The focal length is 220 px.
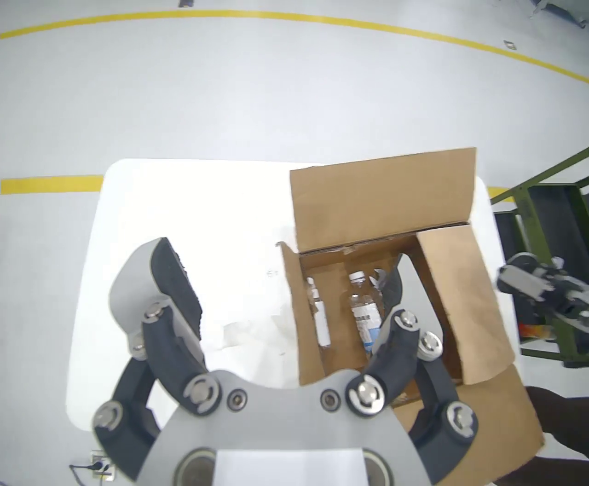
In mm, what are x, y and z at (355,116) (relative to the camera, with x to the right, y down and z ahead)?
(442, -830, 1397)

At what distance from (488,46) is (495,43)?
163 mm

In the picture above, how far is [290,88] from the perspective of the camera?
55.37 inches

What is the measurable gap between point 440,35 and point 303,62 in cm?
134.9

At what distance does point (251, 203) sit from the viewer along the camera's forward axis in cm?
52.4

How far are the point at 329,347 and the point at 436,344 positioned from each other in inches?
15.97

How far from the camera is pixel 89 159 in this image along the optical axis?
3.831 ft

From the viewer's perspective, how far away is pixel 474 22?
185.2cm

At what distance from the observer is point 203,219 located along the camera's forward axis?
1.658 ft

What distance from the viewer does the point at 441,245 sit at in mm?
348

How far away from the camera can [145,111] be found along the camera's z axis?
1.272 metres

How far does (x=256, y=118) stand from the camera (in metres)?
1.324

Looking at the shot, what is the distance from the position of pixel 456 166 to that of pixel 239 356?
1.674 feet

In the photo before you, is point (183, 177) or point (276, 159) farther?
point (276, 159)

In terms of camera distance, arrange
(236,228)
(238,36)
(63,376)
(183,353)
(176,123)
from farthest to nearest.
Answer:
(238,36), (176,123), (63,376), (236,228), (183,353)

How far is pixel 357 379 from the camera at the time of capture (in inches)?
2.41

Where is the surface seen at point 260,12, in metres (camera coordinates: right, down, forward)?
(-0.208, -1.789, 1.572)

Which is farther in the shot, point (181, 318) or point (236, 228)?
point (236, 228)

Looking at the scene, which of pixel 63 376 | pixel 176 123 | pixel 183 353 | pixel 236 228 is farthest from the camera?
pixel 176 123

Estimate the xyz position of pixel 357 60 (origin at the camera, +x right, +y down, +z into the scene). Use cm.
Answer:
(50.9, -133.7, 153.0)

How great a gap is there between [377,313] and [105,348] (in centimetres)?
54.8

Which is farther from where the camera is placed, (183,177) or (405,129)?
(405,129)

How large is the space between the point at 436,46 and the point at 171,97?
2123 mm
